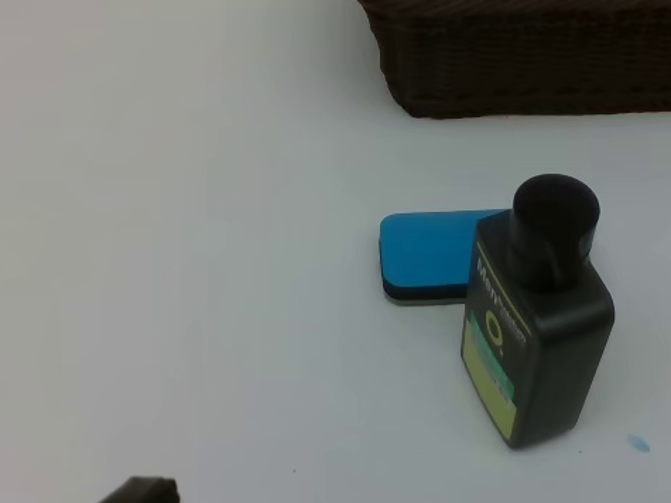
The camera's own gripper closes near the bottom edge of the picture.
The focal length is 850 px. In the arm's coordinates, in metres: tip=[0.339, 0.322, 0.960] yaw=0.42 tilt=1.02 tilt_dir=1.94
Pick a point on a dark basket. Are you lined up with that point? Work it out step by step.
Dark basket: at (488, 31)
Spot straight below the gripper: below the picture
Error right in the picture ≈ 0.045 m
Error up in the picture ≈ 0.328 m
Picture right, in the arm's axes = (cos(yaw), sin(yaw)) = (cos(0.42), sin(0.42)) = (0.913, 0.408)
Picture up, in the arm's axes = (-sin(yaw), cos(yaw)) = (-0.408, 0.913)
Move = error right × picture right + error up × picture up = 0.045 × (0.913, 0.408) + 0.328 × (-0.408, 0.913) = (-0.093, 0.318) m
New position = tip + move = (0.339, 0.322) + (-0.093, 0.318) = (0.246, 0.640) m
Length of the move = √((-0.093)² + 0.318²) = 0.331 m
Lined up (within 0.02 m)? 0.331 ≥ 0.02, so no
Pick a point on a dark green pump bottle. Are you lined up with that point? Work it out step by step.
Dark green pump bottle: at (538, 308)
Spot straight below the gripper: below the picture
Error right in the picture ≈ 0.051 m
Error up in the picture ≈ 0.134 m
Picture right, in the arm's axes = (cos(yaw), sin(yaw)) = (cos(0.42), sin(0.42)) = (0.913, 0.408)
Picture up, in the arm's axes = (-sin(yaw), cos(yaw)) = (-0.408, 0.913)
Move = error right × picture right + error up × picture up = 0.051 × (0.913, 0.408) + 0.134 × (-0.408, 0.913) = (-0.008, 0.143) m
New position = tip + move = (0.339, 0.322) + (-0.008, 0.143) = (0.331, 0.465) m
Length of the move = √((-0.008)² + 0.143²) = 0.143 m
Lined up (within 0.02 m)? 0.143 ≥ 0.02, so no
